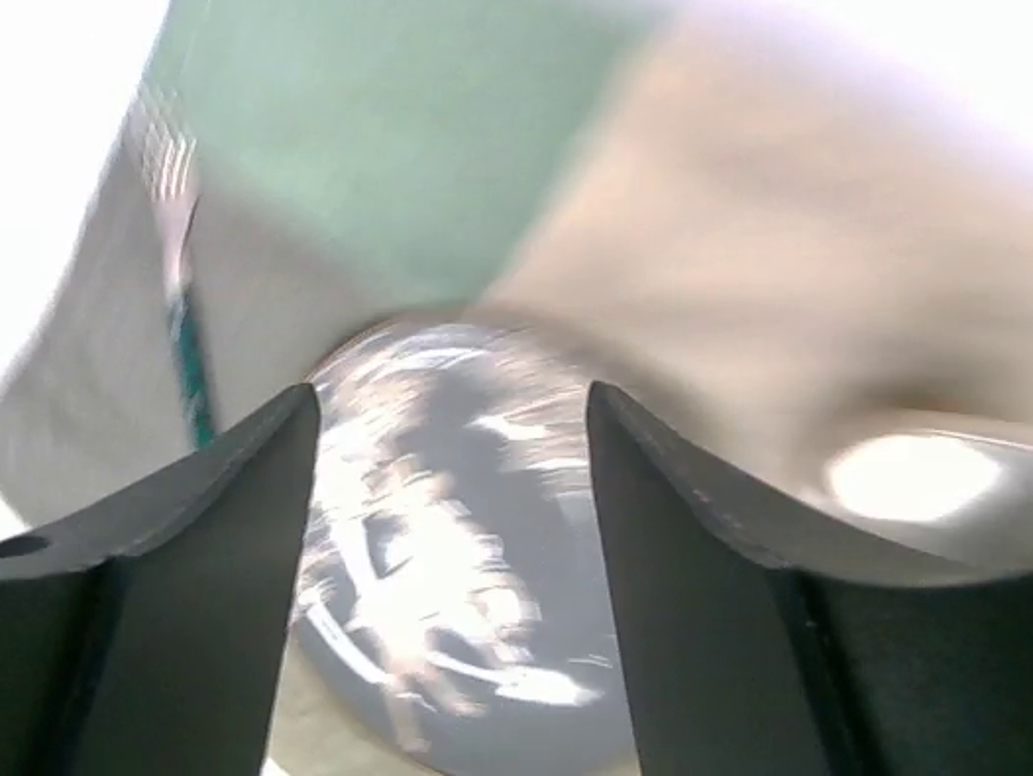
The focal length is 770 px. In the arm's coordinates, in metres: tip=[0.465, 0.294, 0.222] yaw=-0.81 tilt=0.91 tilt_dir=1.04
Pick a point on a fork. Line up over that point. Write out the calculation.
Fork: pixel (162, 138)
Spot straight below the gripper: (607, 345)
Gap right in the image ≈ -0.237 m
Gap up in the image ≈ 0.107 m
Image right, in the arm's axes = (cos(yaw), sin(yaw)) = (cos(-0.81), sin(-0.81)) = (0.689, -0.724)
Image up, in the arm's axes = (-sin(yaw), cos(yaw)) = (0.724, 0.689)
Move = gap right * image right + gap up * image up = -0.237 * (0.689, -0.724) + 0.107 * (0.724, 0.689) = (-0.086, 0.245) m
Target = tip + move = (0.465, 0.294) + (-0.086, 0.245) = (0.379, 0.539) m
Distance to move = sqrt((-0.086)^2 + 0.245^2) = 0.260 m
Lined up to begin with (within 0.02 m)? 0.260 >= 0.02, so no
